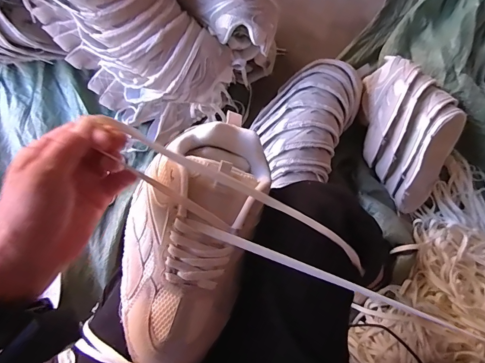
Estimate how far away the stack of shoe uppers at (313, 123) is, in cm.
67.1
